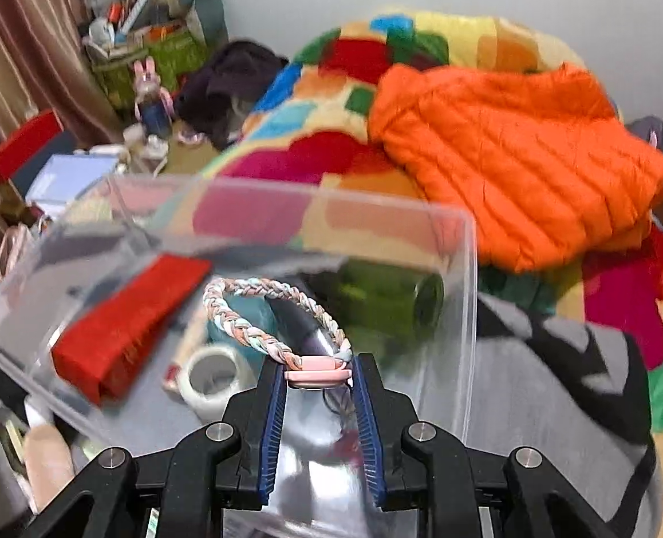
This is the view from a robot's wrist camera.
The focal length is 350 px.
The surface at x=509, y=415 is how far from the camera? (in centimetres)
Looks like 16.0 cm.
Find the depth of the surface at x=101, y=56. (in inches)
Around 50.4 in.
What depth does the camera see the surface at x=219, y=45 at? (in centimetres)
I'd estimate 147.1 cm.
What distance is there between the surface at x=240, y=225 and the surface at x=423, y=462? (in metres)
I get 0.187 m.
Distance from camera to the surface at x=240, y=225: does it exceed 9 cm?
yes
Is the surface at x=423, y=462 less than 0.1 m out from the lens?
yes
